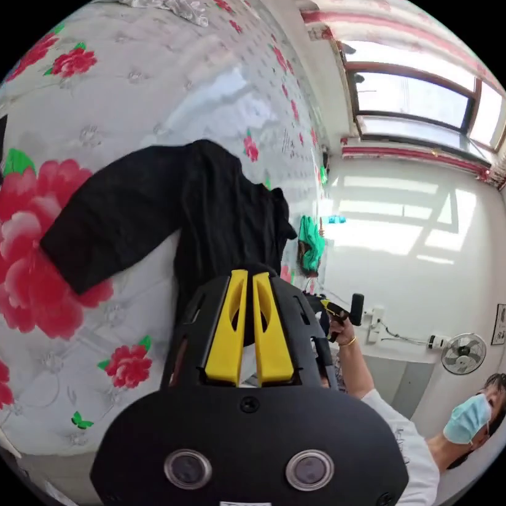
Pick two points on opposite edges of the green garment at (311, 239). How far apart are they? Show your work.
Physical size ≈ 34.1 cm
Edge pixels: (308, 216), (316, 271)
Size in the image = sqrt((316 - 308)^2 + (271 - 216)^2) = 56 px
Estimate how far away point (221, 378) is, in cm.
6.0
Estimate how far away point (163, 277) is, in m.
0.264
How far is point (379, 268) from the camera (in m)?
1.434
